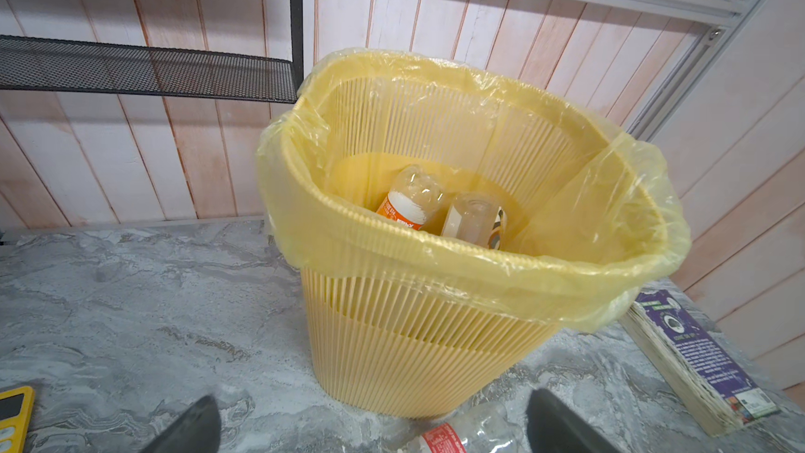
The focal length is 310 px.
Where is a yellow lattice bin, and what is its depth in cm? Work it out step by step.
Pixel: (427, 310)
Endpoints: (290, 263), (658, 152)
Span in the image = √((658 − 290)² + (263 − 152)²) = 384 px
Real span ≈ 26.3 cm
Distance = focal length × real span ÷ span in the image = 310 × 26.3 ÷ 384 = 21.2 cm
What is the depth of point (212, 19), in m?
0.39
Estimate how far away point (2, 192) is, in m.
0.45
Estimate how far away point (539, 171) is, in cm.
32.4
